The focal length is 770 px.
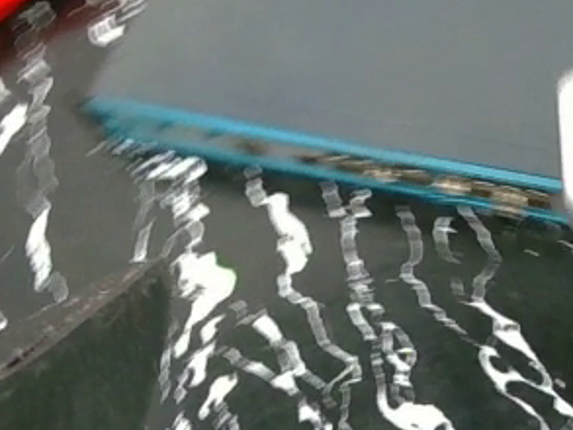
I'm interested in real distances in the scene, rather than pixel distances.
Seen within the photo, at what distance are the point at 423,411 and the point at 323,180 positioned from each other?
0.478 feet

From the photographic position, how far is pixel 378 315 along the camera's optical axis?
15.72 inches

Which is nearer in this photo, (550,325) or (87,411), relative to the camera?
(87,411)

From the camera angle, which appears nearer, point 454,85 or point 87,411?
point 87,411

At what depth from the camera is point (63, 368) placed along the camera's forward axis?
107mm

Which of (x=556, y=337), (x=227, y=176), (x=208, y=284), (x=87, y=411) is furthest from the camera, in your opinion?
(x=227, y=176)

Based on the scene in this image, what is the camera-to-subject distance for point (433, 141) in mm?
389

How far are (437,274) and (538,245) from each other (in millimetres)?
56

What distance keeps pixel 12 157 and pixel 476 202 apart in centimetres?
30.0

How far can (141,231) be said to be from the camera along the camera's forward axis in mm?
464

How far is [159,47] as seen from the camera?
1.538ft

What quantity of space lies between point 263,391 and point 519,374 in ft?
0.425

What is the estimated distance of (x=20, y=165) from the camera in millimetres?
512

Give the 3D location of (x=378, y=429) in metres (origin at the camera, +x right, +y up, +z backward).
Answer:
(0.045, -0.104, -0.373)

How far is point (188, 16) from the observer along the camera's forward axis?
476 millimetres

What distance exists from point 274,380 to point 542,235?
0.159m

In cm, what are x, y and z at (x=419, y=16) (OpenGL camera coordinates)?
(7.7, 11.5, -43.1)

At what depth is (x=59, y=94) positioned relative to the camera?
534 mm

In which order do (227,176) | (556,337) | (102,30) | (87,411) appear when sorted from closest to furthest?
(87,411), (556,337), (227,176), (102,30)

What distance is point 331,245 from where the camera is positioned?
0.426 meters

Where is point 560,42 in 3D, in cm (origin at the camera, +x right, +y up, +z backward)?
(14.9, 9.5, -39.7)

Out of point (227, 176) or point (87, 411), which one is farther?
point (227, 176)

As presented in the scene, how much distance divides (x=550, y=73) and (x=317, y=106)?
0.127 m
